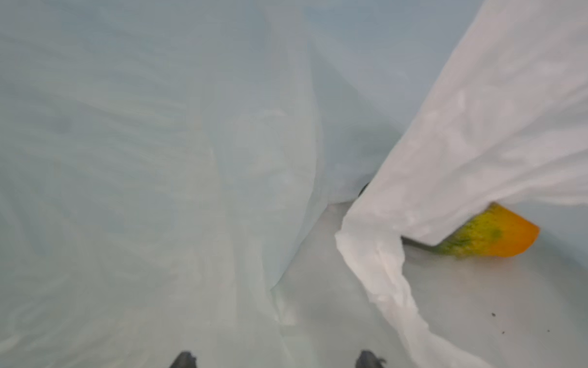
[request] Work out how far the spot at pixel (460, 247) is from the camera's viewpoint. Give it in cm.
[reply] 24.8
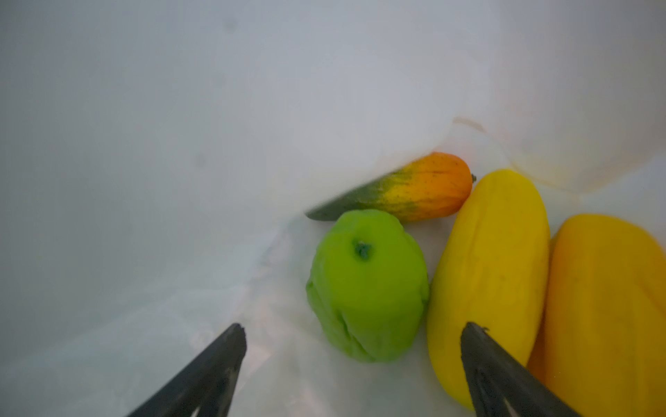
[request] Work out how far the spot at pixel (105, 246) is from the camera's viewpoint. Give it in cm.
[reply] 23.3
